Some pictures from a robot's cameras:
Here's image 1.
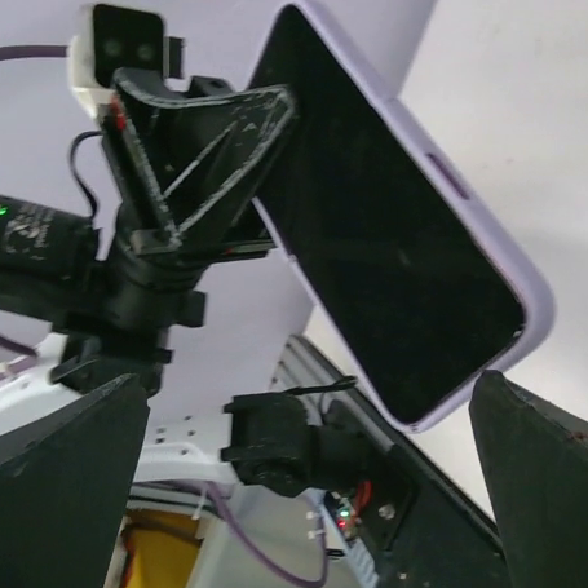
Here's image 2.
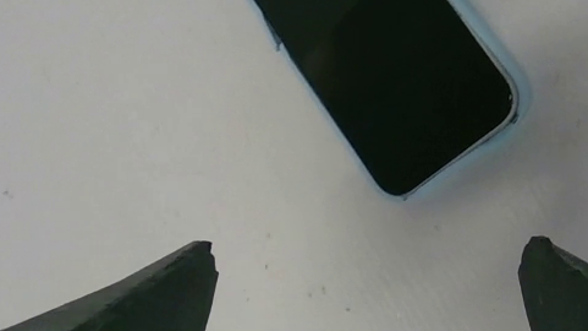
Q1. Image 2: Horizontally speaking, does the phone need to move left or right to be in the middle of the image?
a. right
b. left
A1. b.

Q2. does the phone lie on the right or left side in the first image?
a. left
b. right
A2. b.

